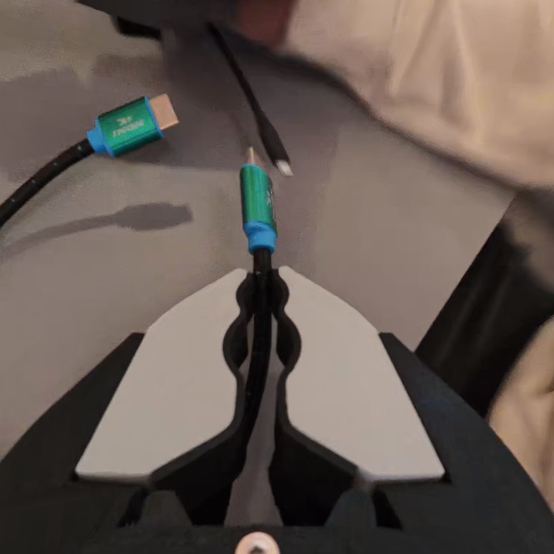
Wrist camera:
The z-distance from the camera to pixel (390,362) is 86 millimeters.
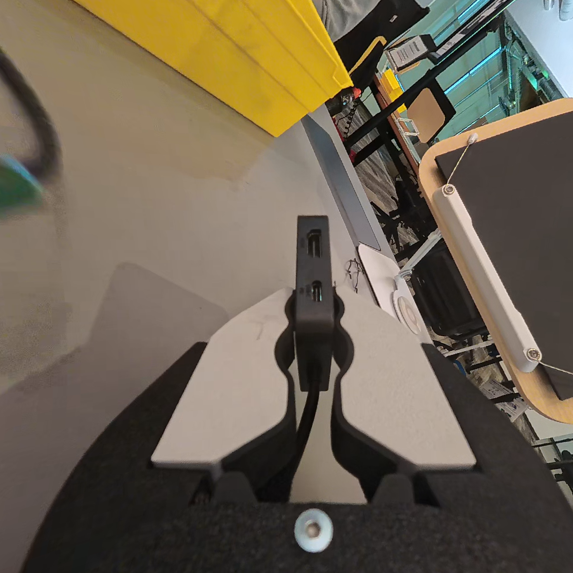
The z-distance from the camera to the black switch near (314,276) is 112 millimeters.
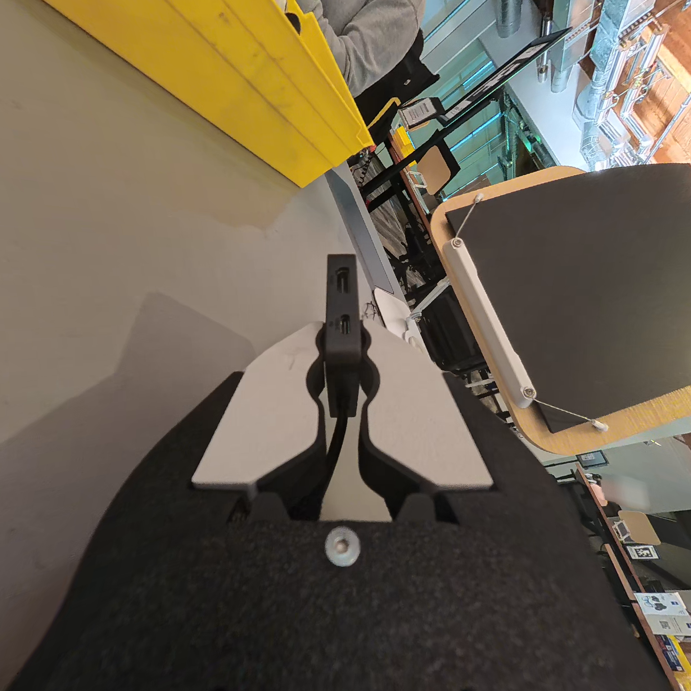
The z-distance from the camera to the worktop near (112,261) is 140 millimeters.
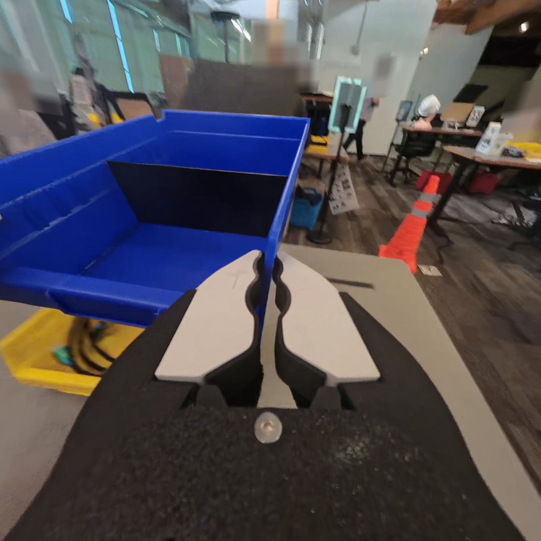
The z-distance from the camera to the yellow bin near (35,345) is 348 millimeters.
